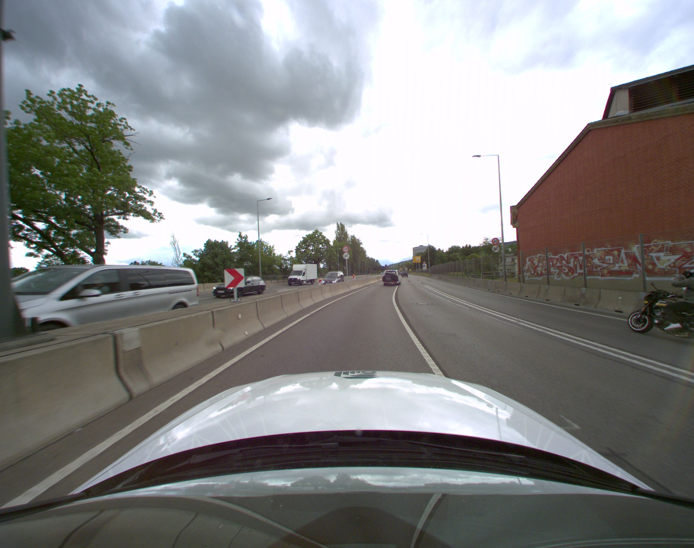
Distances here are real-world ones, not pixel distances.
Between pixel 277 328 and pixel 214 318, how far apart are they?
7.26ft

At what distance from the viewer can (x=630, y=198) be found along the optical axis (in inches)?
455

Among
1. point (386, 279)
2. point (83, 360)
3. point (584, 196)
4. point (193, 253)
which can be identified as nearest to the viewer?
point (83, 360)

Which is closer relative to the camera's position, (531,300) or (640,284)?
(640,284)

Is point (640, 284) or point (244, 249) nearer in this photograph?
point (640, 284)

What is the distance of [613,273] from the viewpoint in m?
12.5

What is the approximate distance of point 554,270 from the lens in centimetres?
1620

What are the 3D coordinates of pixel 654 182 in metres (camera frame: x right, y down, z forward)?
(12.36, -3.61, 10.62)

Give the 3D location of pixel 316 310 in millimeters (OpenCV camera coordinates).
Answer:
(-1483, 1556, 10868)

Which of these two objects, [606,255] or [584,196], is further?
[584,196]

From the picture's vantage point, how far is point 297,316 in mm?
9166

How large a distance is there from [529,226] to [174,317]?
70.3 feet

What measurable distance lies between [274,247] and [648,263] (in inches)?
1671

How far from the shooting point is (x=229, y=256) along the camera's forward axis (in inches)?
1334

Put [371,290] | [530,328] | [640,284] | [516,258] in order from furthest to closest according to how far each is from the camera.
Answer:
[371,290] > [516,258] > [640,284] > [530,328]

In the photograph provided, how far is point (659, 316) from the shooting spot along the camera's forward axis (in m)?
6.28

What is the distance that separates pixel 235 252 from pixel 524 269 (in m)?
35.2

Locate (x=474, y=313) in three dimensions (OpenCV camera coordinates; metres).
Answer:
(4.61, 1.53, 9.77)

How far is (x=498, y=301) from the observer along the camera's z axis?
13.6 m

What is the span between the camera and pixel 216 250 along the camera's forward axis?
32795 mm

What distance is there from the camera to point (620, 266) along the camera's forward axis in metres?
12.2

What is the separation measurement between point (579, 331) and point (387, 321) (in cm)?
508

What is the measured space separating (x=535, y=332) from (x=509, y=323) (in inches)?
52.9
